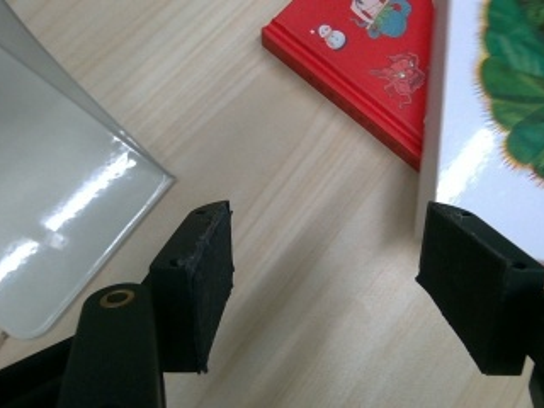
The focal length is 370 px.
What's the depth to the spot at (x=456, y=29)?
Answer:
about 6.1 inches
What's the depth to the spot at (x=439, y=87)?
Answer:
about 6.1 inches
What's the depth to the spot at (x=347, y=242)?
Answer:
about 6.3 inches
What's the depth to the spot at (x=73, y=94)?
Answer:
about 6.5 inches
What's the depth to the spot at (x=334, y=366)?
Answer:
about 5.9 inches
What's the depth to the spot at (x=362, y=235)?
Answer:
about 6.3 inches
